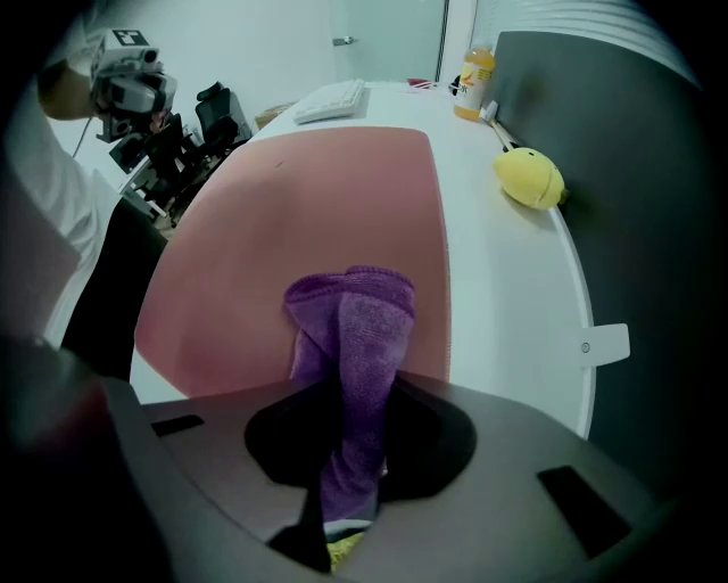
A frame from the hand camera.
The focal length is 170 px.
How far into the scene is the cloth near (352, 330), counting from the camera (centimeters)? Roughly is fine. Tell me briefly. The cloth near (352, 330) sits about 10 cm away.
How far into the scene is pixel (491, 360), counting from the camera (centimeters)? Roughly is fine. Tell me briefly. Pixel (491, 360) sits about 12 cm away.
How far into the scene is pixel (452, 271), counting from the camera (centimeters)? Roughly is fine. Tell me briefly. Pixel (452, 271) sits about 14 cm away.
How far into the scene is pixel (465, 277), counting from the camera (centimeters)? Roughly is fine. Tell me briefly. Pixel (465, 277) sits about 14 cm away.
How far into the scene is pixel (206, 270), counting from the camera (centimeters)? Roughly is fine. Tell me briefly. Pixel (206, 270) sits about 16 cm away.
How far into the scene is pixel (452, 142), counting from the camera (centimeters)? Roughly is fine. Tell me briefly. Pixel (452, 142) sits about 23 cm away.
